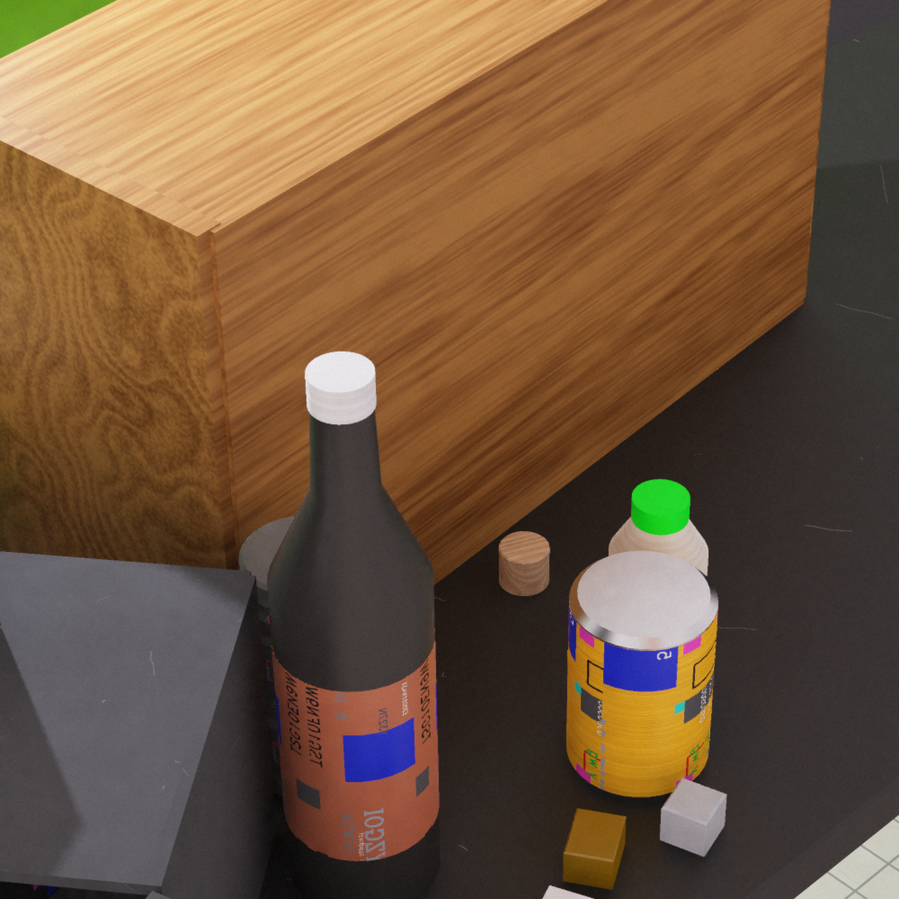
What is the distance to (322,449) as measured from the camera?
43.63 inches

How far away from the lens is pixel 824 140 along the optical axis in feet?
6.00

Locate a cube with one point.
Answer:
(692, 817)

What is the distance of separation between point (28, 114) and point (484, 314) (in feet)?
0.88

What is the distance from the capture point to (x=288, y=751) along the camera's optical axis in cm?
120.7

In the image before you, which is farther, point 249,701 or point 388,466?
point 388,466

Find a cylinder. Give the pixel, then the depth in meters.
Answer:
(524,564), 1.424 meters

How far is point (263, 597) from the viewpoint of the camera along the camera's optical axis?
1.23 m

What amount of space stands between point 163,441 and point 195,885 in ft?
0.84

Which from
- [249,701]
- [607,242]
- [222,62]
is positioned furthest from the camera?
[607,242]

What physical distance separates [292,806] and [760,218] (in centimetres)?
53.6

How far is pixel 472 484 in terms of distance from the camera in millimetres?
1436

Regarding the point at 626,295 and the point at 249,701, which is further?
the point at 626,295

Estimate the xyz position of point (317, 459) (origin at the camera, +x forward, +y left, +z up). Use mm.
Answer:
(1114, 57, -4)

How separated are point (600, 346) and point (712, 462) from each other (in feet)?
0.35

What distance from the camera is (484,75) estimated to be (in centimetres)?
128.9

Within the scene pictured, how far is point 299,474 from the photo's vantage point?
1.30m

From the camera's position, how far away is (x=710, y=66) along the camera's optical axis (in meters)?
1.46

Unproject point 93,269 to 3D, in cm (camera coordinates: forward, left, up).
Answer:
(124.2, 17.2, 8.7)
